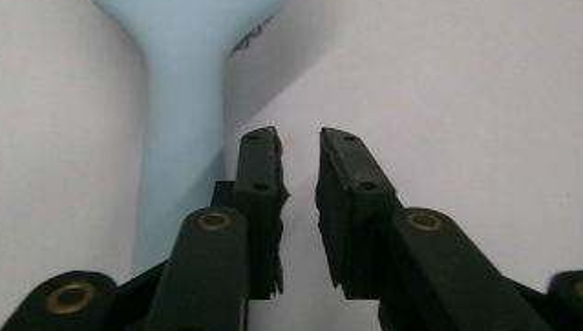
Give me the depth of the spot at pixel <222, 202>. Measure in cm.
8.6cm.
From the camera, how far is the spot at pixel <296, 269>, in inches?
4.9in.
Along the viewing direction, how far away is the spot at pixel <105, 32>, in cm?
13.7cm.
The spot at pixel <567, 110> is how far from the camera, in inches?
5.9in.
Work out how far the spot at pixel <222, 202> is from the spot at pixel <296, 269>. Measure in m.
0.049m.
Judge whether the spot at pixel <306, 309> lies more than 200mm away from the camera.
No.
